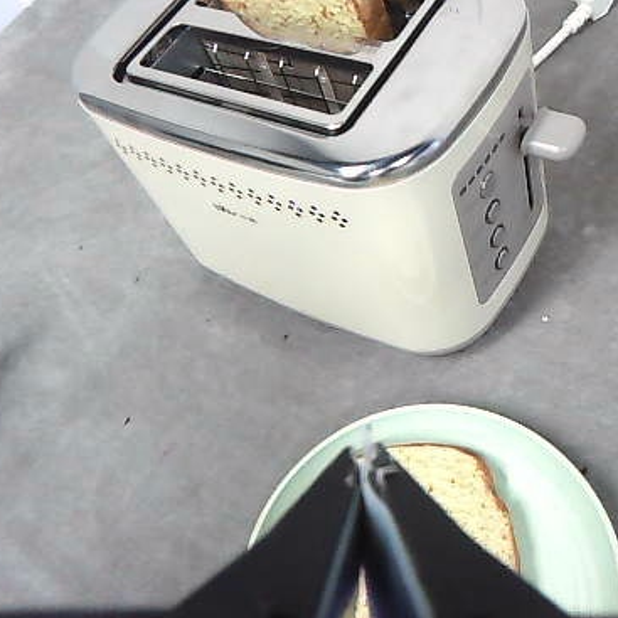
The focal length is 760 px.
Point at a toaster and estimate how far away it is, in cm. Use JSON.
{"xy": [361, 186], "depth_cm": 35.0}
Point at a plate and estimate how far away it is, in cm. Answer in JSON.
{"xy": [566, 541], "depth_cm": 40.0}
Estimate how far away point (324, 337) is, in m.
0.52
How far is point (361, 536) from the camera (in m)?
0.12
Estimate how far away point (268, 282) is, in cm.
50.8
